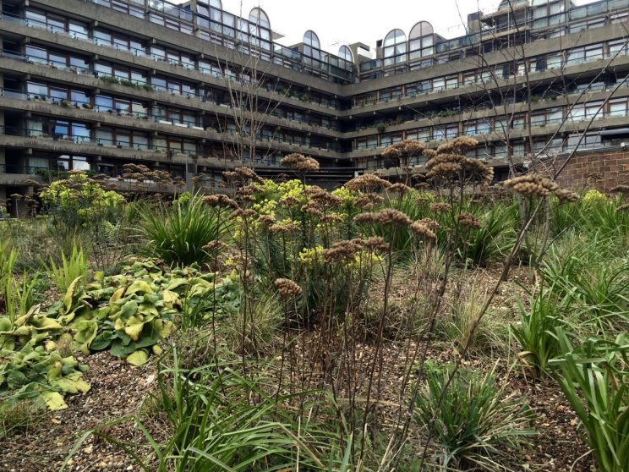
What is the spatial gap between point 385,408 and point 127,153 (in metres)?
36.1

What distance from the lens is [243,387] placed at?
89.4 inches

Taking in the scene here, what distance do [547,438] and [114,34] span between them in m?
41.7

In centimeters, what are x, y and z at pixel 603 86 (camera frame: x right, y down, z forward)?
(2336, -1207, 3531)

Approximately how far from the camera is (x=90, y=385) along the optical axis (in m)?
2.88

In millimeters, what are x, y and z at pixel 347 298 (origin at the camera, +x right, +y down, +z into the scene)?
(267, 510, 3582)

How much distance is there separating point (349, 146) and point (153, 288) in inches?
2094

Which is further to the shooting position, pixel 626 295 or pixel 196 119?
pixel 196 119

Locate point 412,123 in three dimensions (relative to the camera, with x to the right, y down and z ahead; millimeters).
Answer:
(10627, -12192, 47500)

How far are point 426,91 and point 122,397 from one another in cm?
5023

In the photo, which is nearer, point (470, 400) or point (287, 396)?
point (287, 396)

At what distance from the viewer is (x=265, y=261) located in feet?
13.6

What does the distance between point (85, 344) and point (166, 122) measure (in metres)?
38.1

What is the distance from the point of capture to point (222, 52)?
37312 mm

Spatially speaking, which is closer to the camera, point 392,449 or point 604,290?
point 392,449

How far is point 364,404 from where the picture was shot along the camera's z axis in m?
2.28

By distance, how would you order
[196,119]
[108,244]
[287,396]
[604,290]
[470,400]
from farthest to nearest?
[196,119] > [108,244] > [604,290] > [470,400] > [287,396]

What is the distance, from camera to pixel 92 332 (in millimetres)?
3420

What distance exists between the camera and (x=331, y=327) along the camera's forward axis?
2.38 m

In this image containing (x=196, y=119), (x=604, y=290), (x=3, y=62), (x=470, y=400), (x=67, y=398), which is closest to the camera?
(x=470, y=400)

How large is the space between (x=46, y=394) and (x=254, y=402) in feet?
4.58

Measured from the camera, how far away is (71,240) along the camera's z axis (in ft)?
19.9

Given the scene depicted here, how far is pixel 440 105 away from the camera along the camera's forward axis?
47875 millimetres
